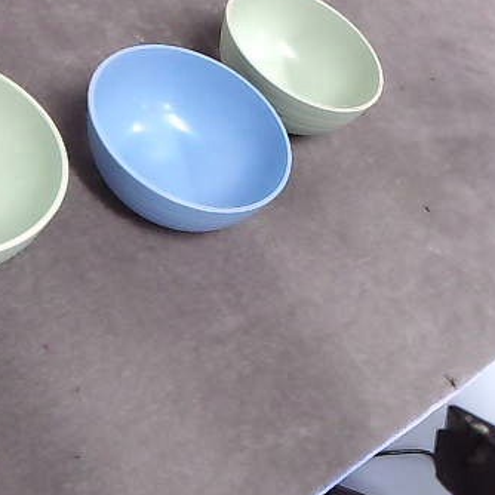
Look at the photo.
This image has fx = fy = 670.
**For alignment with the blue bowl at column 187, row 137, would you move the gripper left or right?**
Left, no doubt.

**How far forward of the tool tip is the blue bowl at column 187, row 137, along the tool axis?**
14.7 in from the fingertips.

